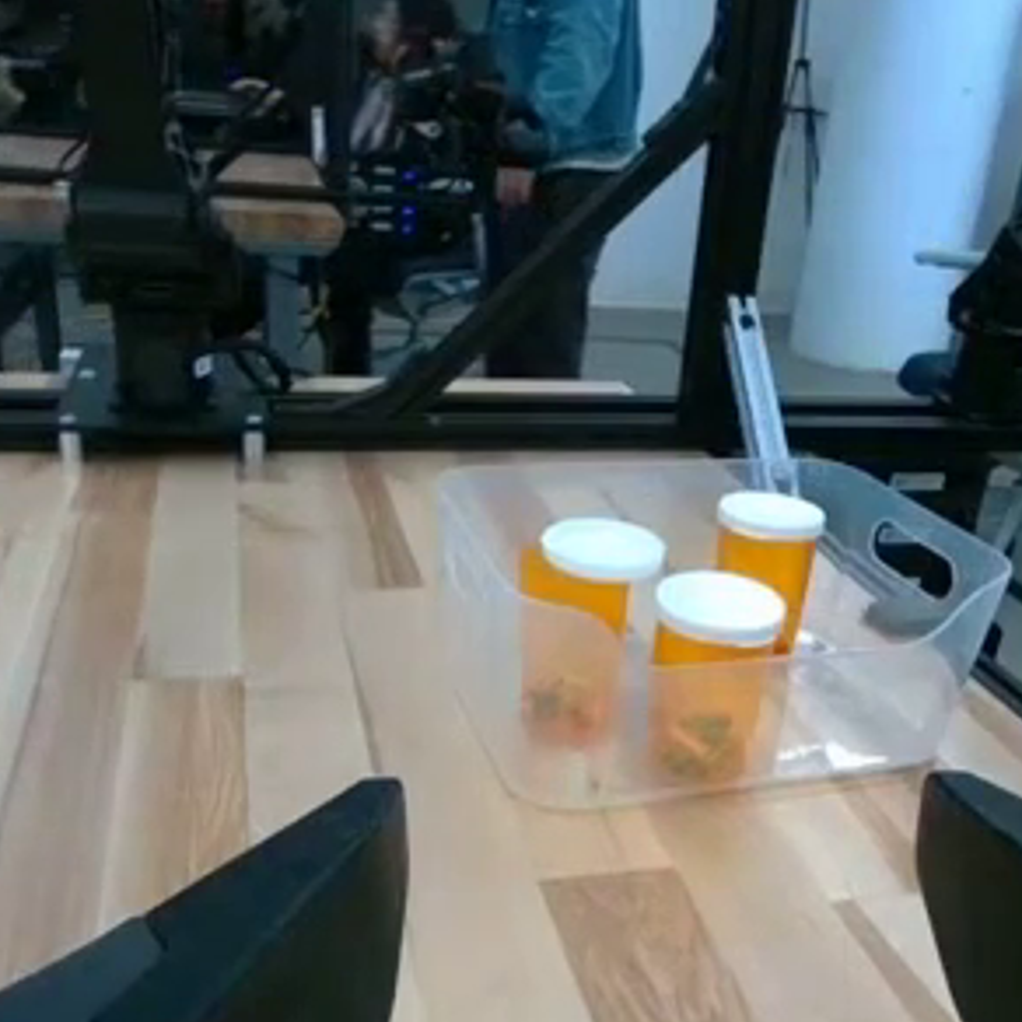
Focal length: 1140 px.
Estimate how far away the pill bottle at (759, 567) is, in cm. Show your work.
Actual size ≈ 3.5 cm
Edges: (720, 558), (808, 580)
Size in the image = sqrt((808 - 720)^2 + (580 - 558)^2) = 91 px
Distance from the camera = focal length * actual size / size in the image = 1140 * 3.5 / 91 = 43.8 cm
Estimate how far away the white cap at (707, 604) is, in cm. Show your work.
Actual size ≈ 4.5 cm
Edges: (656, 592), (782, 623)
Size in the image = sqrt((782 - 656)^2 + (623 - 592)^2) = 130 px
Distance from the camera = focal length * actual size / size in the image = 1140 * 4.5 / 130 = 39.5 cm
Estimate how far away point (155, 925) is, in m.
0.075
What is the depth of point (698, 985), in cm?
33.0
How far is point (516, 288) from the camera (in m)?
0.750
